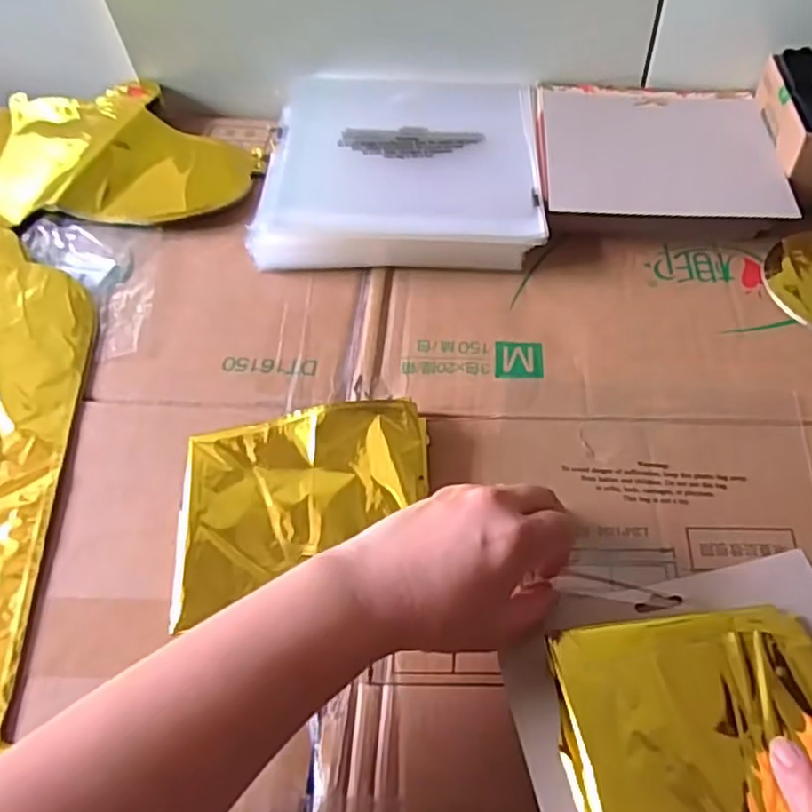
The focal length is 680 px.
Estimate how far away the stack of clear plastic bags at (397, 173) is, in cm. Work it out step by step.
Endpoints: (248, 227), (549, 227)
Real size ≈ 25.1 cm
Size in pixels = 549 - 248 = 301 px
Depth = focal length * real size / size in pixels = 680 * 25.1 / 301 = 56.7 cm
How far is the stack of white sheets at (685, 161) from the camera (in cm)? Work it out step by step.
Endpoints: (542, 161), (784, 169)
Real size ≈ 20.1 cm
Size in pixels = sqrt((784 - 542)^2 + (169 - 161)^2) = 242 px
Depth = focal length * real size / size in pixels = 680 * 20.1 / 242 = 56.5 cm
